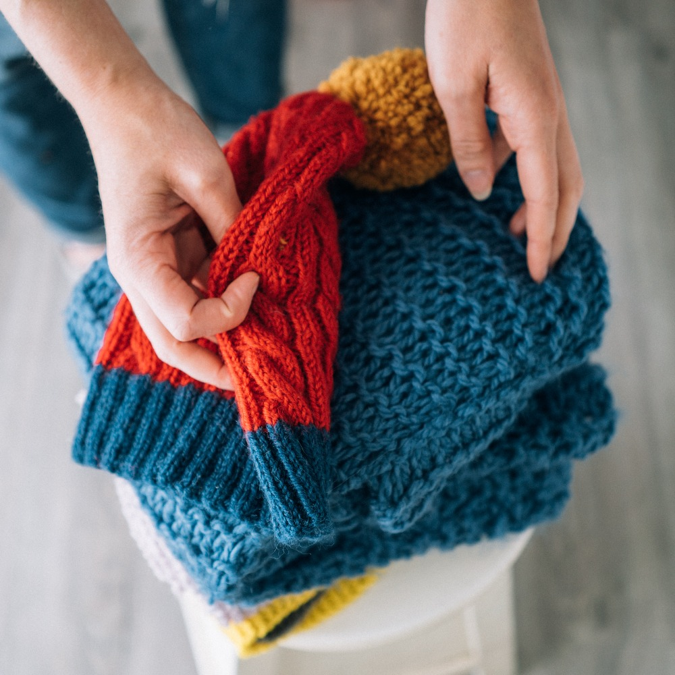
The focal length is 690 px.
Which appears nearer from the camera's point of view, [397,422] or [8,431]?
[397,422]

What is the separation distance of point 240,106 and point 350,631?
2.88 ft

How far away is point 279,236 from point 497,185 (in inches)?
9.4

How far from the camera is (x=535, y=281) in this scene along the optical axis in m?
0.58

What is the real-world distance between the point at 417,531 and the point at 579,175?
347 millimetres

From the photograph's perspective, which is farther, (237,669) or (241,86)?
(241,86)

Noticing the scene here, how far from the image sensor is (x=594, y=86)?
150 cm

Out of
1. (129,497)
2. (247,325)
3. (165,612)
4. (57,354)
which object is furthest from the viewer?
(57,354)

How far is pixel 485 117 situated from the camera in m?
0.58

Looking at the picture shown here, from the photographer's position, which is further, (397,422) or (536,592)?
(536,592)

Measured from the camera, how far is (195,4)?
3.33 ft

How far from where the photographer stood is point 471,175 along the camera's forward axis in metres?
0.59

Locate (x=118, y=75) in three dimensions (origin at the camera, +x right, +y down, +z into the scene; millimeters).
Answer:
(-163, -194, 509)

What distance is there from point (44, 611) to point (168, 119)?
0.84 m

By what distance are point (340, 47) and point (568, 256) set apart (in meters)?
1.15

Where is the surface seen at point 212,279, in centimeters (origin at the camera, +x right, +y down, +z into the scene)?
(-9, -4, 49)

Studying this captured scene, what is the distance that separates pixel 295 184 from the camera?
51cm

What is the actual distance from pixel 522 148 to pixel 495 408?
8.3 inches

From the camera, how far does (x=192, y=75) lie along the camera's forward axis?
3.77ft

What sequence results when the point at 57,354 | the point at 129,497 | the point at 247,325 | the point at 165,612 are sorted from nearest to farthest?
the point at 247,325
the point at 129,497
the point at 165,612
the point at 57,354

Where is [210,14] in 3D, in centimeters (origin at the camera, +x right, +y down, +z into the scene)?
(-19, -49, 103)

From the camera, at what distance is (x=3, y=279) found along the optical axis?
131cm

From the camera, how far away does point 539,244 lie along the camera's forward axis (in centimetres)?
56
